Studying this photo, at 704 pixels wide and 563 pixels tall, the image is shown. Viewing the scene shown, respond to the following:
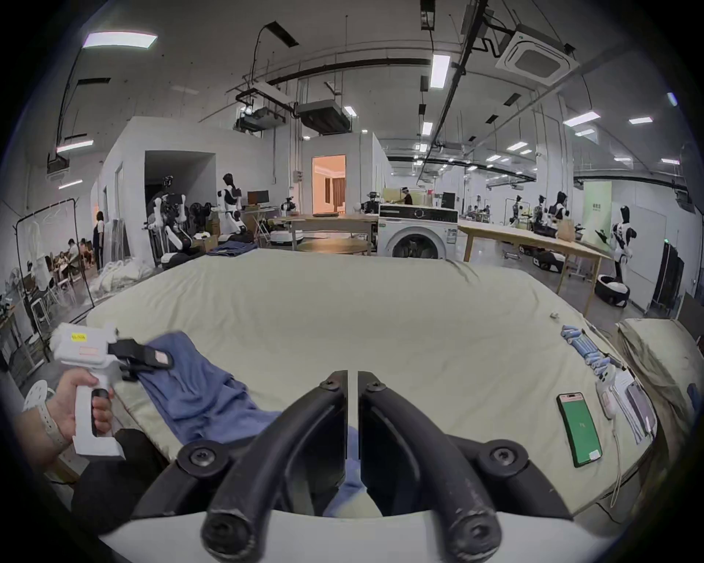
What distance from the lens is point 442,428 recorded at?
23.4cm

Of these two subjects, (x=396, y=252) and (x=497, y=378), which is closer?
(x=497, y=378)

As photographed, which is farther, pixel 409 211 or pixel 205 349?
pixel 409 211

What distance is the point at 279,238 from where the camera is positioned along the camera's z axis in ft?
12.91

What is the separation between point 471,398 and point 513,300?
52.1 cm

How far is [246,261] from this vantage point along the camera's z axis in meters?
1.01

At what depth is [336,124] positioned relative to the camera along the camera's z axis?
4.63 m

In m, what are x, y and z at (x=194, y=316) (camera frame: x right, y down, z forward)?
(-0.463, 0.100, 0.496)

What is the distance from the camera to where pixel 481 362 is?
1.164ft

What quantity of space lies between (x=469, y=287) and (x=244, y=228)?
156.72 inches

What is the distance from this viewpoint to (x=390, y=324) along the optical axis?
503 millimetres

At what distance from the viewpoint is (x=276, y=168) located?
5.30 metres

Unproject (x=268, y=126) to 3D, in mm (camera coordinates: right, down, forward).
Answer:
(-2348, -4394, 4527)

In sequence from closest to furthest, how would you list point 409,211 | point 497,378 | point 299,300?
point 497,378, point 299,300, point 409,211

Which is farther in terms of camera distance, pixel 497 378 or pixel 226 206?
pixel 226 206

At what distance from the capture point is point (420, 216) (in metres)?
1.37

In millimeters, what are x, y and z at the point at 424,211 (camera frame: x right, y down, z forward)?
(506, -497, 1359)

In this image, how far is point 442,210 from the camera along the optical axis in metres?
1.33

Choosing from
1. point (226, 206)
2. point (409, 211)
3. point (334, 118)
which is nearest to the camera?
point (409, 211)

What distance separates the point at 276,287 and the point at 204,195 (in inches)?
202.53

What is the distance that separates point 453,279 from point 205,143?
5.45 meters

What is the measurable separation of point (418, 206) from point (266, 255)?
106.3 centimetres

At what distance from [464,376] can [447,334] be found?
0.458ft
